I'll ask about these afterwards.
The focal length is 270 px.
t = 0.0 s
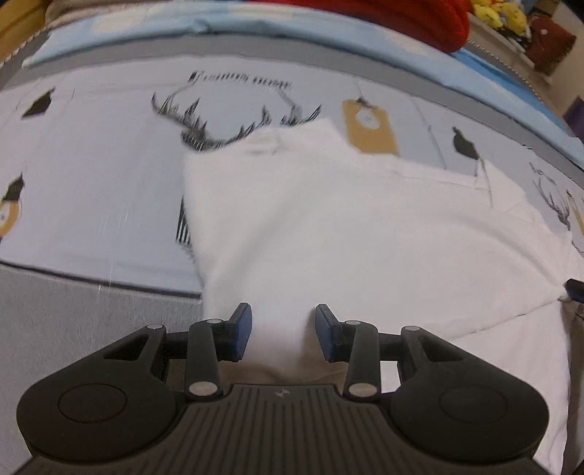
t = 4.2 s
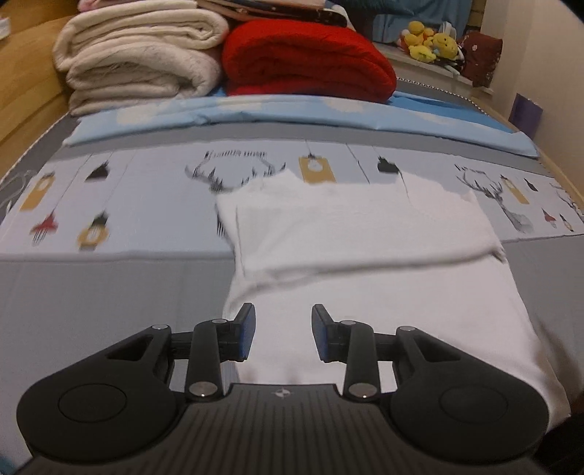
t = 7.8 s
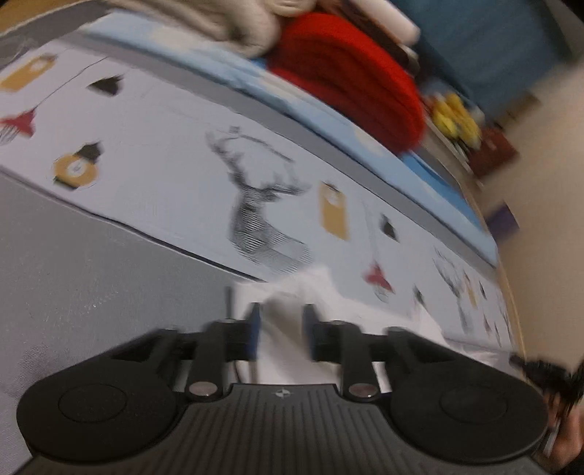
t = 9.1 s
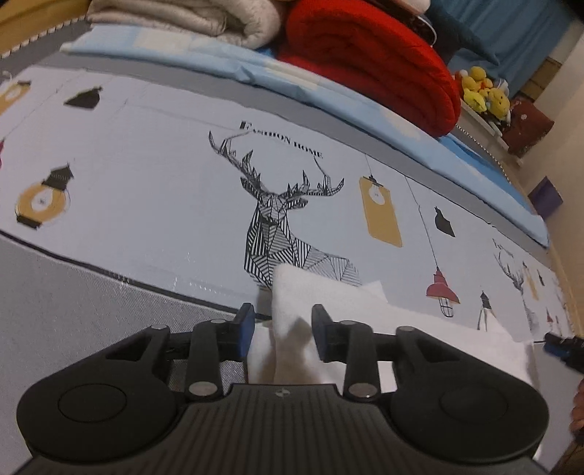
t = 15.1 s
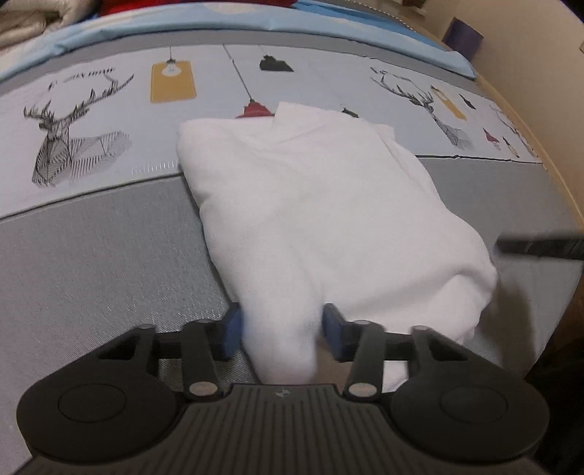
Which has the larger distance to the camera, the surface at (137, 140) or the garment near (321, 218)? surface at (137, 140)
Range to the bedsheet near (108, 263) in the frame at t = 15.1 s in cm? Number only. 17.7
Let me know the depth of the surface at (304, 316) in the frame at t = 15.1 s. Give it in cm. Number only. 15.1
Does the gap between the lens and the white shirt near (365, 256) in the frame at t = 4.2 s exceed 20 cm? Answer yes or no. yes
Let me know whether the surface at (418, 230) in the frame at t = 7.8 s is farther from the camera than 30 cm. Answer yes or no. yes
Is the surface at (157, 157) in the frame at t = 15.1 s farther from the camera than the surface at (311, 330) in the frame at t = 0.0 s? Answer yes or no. yes
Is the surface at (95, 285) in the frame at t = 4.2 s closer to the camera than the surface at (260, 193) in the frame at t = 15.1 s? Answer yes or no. no
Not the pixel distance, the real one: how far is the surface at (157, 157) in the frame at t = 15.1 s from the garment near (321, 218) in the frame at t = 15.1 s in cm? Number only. 16.9
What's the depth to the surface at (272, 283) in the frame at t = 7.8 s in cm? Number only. 33.0
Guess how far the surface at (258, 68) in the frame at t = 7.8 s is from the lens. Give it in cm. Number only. 57.7
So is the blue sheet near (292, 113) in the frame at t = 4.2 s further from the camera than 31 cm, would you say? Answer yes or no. yes
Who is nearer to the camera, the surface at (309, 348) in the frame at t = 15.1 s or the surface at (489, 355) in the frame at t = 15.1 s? surface at (309, 348) in the frame at t = 15.1 s
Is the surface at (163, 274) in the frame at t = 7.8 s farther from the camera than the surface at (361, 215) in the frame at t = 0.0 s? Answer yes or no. yes
